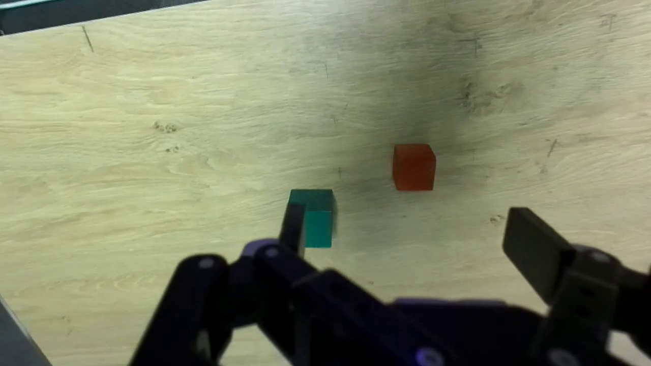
| object width the orange block (centimetres) | 4.6 |
| camera-to-orange block distance (centimetres) | 40.1 |
